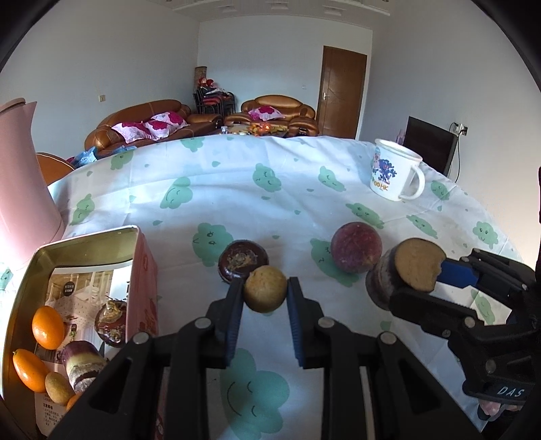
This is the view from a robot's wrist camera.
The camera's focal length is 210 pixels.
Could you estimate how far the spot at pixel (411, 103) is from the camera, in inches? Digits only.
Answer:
70.6
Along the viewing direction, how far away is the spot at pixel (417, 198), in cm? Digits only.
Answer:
33.8
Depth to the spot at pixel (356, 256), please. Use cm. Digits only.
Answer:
16.8
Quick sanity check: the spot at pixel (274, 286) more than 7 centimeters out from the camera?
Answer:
yes
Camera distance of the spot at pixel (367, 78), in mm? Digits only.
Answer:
2875
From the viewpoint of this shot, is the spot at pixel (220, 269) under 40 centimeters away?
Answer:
yes
